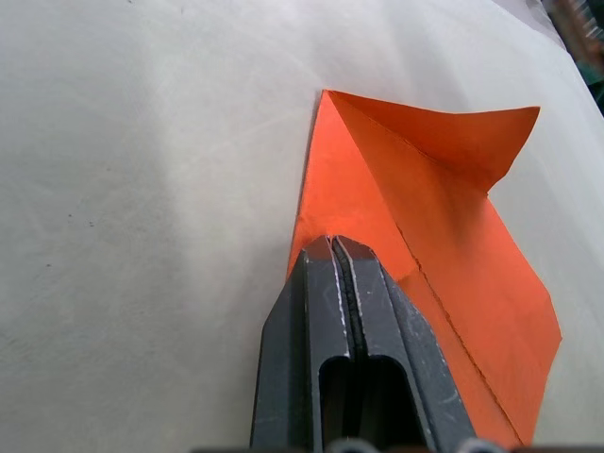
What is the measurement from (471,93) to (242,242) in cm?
19.9

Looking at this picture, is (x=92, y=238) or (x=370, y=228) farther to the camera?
(x=370, y=228)

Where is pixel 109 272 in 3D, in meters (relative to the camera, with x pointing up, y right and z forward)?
(-0.009, -0.039, 0.075)

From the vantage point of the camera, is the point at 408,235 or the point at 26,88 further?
the point at 408,235

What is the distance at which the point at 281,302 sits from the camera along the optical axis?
0.237 feet

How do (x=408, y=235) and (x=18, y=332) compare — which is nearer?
(x=18, y=332)

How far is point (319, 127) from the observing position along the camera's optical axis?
127 mm

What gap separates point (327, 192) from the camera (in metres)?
0.118

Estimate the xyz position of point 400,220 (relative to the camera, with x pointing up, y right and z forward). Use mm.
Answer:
(2, 35, 132)

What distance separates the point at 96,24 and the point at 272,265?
0.076 metres

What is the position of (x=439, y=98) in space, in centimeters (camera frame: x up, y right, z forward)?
(6.7, 7.2, 19.4)

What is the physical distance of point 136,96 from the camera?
0.093 meters

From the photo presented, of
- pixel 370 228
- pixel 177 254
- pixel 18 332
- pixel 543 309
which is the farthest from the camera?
pixel 543 309

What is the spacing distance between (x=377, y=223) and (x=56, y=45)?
9.9cm

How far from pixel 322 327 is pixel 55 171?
62 millimetres

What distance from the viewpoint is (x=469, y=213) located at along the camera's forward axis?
0.536ft

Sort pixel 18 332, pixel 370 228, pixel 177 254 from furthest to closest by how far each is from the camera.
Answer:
1. pixel 370 228
2. pixel 177 254
3. pixel 18 332

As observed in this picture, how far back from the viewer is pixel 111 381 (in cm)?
6.7

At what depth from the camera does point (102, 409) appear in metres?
0.065

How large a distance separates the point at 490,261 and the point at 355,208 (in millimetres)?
75

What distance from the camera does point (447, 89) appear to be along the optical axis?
20.8 centimetres

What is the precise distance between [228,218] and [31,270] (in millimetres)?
43

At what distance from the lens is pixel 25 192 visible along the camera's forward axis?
7.0cm
